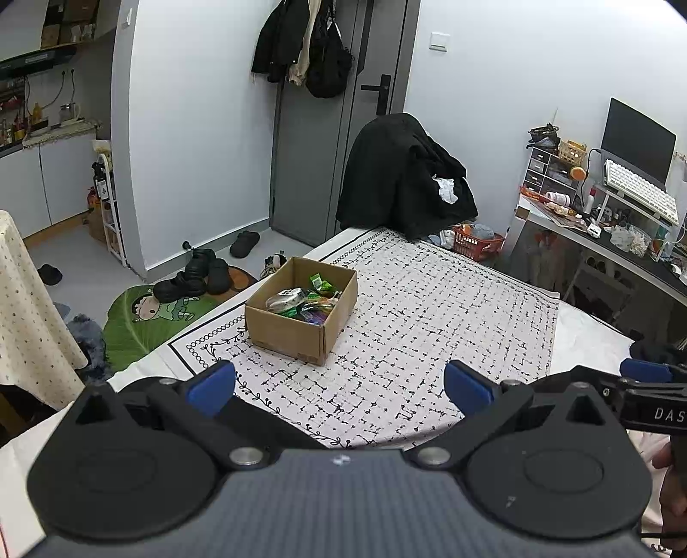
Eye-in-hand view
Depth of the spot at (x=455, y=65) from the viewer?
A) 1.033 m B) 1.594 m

A)

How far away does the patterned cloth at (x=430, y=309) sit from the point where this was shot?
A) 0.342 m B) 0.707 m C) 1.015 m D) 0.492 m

B)

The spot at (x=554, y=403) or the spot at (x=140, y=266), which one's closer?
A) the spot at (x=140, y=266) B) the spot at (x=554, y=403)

B)

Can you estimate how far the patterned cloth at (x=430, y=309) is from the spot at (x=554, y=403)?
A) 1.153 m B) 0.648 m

B)

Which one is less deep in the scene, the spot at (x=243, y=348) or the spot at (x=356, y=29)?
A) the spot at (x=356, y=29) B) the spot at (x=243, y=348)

B)

